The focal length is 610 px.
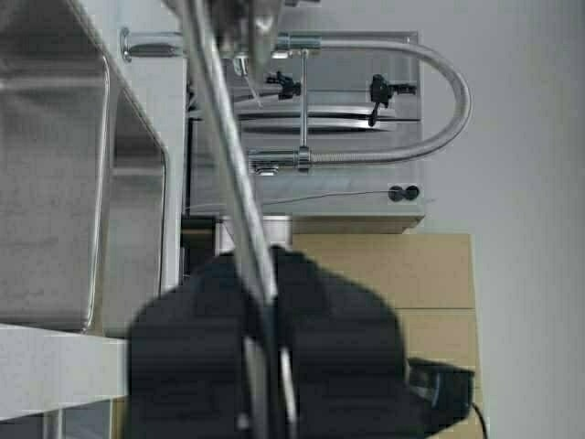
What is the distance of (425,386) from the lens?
44.4 centimetres

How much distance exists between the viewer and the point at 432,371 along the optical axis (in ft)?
1.449
